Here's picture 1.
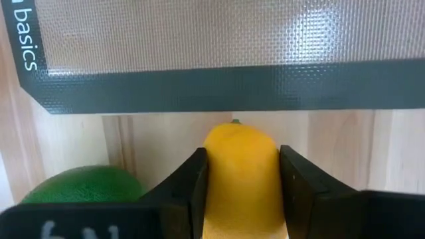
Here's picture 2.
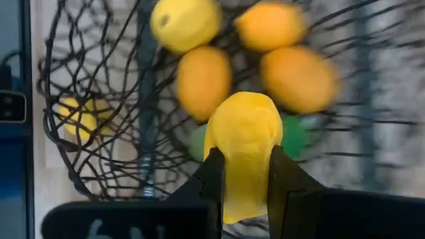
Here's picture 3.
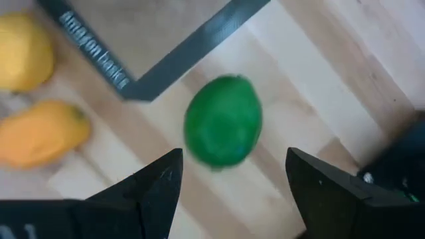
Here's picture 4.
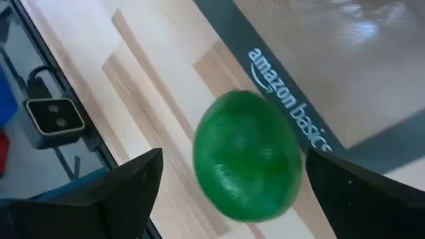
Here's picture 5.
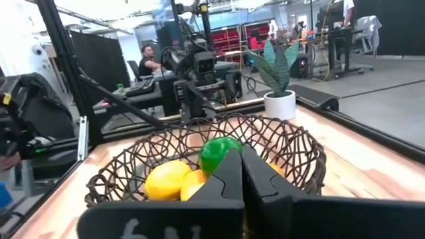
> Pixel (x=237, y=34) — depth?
4297 mm.
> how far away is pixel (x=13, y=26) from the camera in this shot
3306 mm.
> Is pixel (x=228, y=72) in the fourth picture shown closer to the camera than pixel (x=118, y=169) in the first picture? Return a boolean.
False
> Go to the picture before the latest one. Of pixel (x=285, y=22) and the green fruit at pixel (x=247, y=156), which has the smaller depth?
The green fruit at pixel (x=247, y=156).
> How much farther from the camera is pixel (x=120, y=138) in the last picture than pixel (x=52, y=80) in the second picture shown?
462 mm.
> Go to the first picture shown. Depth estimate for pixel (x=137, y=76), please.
129 mm.
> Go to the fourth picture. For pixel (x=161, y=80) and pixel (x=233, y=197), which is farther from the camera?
Pixel (x=161, y=80).
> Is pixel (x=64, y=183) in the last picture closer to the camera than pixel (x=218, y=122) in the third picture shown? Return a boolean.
False
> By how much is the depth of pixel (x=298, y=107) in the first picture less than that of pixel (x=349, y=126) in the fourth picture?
22 mm.
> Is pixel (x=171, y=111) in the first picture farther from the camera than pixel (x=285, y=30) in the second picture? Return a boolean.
False
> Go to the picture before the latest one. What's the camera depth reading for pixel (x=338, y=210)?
83 mm.
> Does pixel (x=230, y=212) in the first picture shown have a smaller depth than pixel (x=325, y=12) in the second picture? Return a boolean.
True
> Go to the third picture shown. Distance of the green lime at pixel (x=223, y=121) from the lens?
178 mm.
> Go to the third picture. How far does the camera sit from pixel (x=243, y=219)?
244 mm.
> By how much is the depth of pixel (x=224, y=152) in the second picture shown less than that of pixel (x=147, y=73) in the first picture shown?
25 mm.
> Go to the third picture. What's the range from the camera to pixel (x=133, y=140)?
231 mm.
